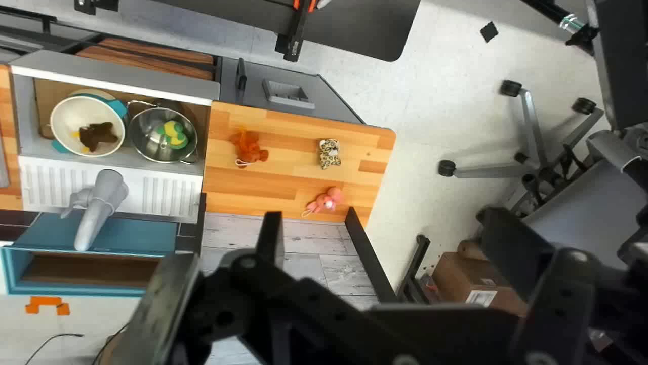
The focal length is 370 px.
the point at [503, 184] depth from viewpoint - 60.0 inches
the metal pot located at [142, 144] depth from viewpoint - 30.1 inches
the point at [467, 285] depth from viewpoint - 58.9 inches
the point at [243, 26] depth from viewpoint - 44.2 inches
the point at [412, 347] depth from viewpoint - 2.8 inches
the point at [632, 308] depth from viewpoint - 4.4 inches
